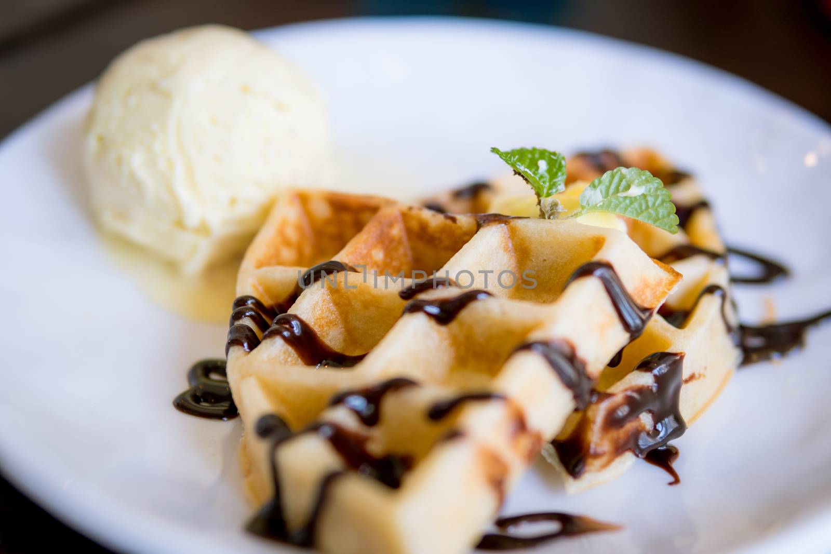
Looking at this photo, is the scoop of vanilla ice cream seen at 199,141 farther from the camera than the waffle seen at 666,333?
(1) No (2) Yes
2
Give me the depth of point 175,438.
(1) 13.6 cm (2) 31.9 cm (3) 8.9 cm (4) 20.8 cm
4
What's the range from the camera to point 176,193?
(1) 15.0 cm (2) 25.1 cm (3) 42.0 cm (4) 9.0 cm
2
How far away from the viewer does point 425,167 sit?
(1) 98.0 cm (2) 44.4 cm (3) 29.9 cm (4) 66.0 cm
3
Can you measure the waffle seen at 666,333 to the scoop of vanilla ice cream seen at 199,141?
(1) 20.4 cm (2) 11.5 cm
2
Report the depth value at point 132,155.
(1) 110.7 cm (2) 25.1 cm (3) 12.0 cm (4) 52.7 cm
2
